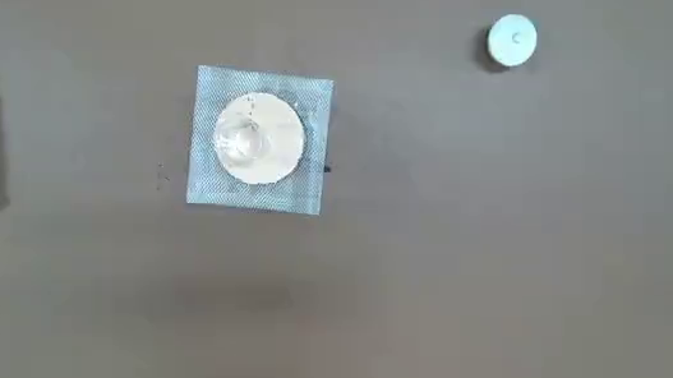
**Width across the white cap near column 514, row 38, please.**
52 millimetres

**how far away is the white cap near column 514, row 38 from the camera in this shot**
522 millimetres

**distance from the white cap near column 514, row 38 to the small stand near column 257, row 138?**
295 millimetres

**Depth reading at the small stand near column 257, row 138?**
454 millimetres

